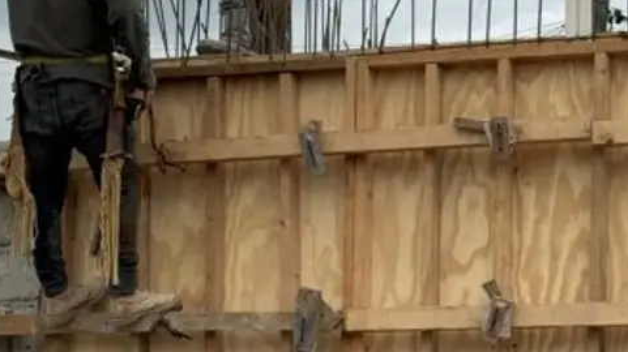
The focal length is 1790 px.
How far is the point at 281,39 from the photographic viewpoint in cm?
914

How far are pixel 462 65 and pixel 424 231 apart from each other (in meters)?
0.74

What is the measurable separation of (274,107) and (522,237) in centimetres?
131

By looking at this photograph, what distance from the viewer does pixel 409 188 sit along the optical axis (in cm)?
780

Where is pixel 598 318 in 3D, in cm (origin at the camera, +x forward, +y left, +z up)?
(724, -115, -58)

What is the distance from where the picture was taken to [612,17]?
14457 millimetres

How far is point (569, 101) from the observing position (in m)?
7.60

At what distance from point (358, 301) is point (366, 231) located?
0.31 metres

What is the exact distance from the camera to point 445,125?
24.9 feet

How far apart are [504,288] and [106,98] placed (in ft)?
6.24

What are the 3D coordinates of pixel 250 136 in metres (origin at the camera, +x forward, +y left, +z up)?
(8.05, 0.29, 0.18)

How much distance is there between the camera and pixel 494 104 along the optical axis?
7693 millimetres

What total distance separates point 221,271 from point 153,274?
35cm

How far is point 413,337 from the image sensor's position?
7.67 metres

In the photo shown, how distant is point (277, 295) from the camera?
7938 millimetres

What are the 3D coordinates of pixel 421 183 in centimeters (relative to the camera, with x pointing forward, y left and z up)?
(777, -47, -3)

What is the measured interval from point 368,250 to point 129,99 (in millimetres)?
1237

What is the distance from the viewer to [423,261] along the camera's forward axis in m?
7.72
